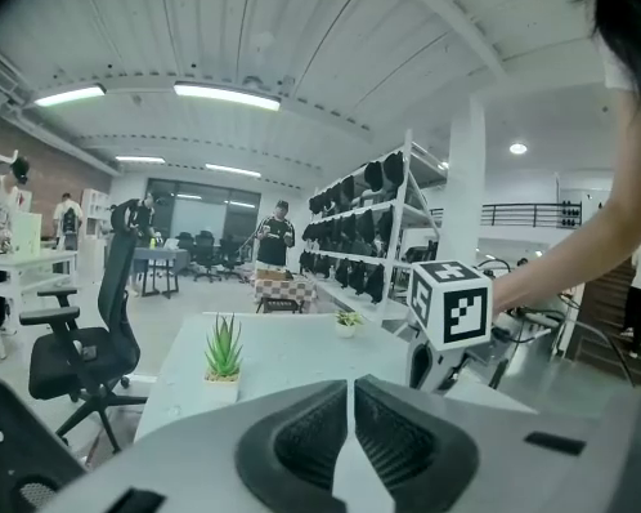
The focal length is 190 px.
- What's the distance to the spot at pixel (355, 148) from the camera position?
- 313.3 cm
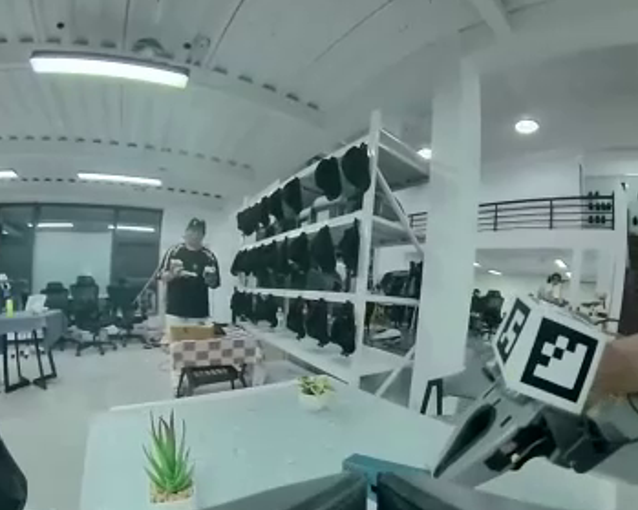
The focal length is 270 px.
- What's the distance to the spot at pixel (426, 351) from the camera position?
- 145.2 cm
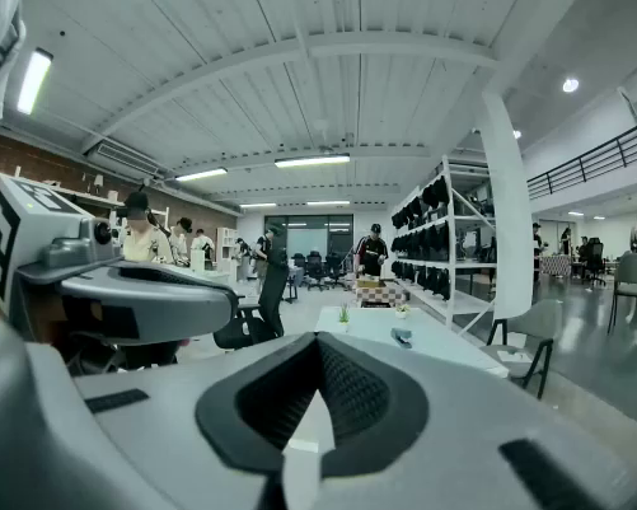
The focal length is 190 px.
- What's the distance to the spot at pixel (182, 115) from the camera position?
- 185.1 cm
